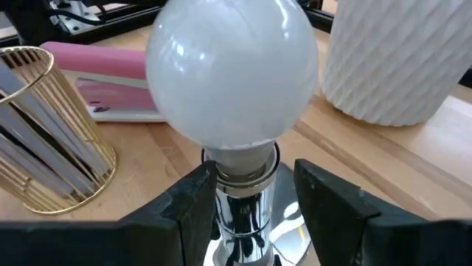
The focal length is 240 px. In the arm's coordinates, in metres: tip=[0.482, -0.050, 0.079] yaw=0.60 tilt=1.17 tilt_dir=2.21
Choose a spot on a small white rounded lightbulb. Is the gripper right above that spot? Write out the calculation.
Small white rounded lightbulb: pixel (232, 70)
Spot straight below the gripper: (260, 171)
Gap right in the image: about -0.006 m
Gap up in the image: about -0.012 m (measured parallel to the ground, though from here the point appears above the landing spot)
Image right, in the arm's axes = (cos(yaw), sin(yaw)) = (cos(0.60), sin(0.60)) = (0.825, 0.565)
Image up, in the arm's axes = (-sin(yaw), cos(yaw)) = (-0.565, 0.825)
Move = gap right * image right + gap up * image up = -0.006 * (0.825, 0.565) + (-0.012) * (-0.565, 0.825) = (0.002, -0.013) m
Goal = tip + move = (0.482, -0.050) + (0.002, -0.013) = (0.484, -0.063) m
Length of the move = sqrt(0.002^2 + (-0.013)^2) = 0.013 m
Lined up (within 0.02 m)? 0.013 < 0.02, so yes
